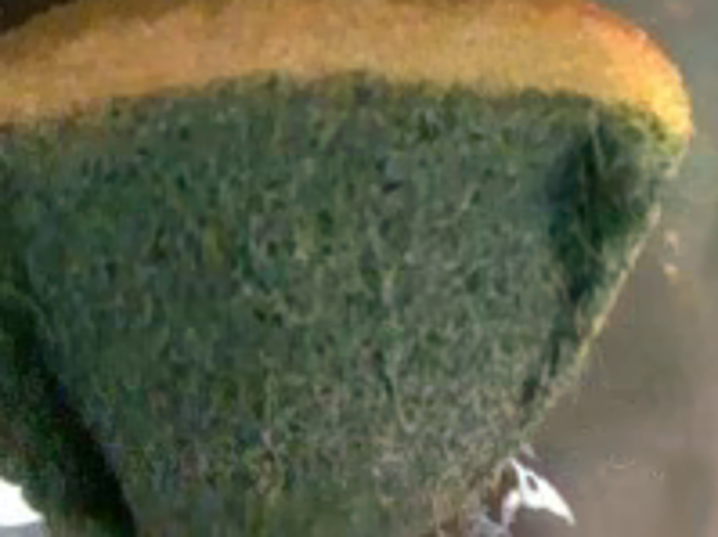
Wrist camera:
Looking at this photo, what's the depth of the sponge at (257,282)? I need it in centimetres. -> 7.5 cm
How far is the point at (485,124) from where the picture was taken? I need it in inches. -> 3.1 in
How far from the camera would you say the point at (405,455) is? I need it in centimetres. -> 7.8 cm
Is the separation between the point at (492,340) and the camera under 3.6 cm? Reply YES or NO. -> NO
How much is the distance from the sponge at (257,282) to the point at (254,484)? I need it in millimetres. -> 13 mm
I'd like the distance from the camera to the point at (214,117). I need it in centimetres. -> 7.5 cm
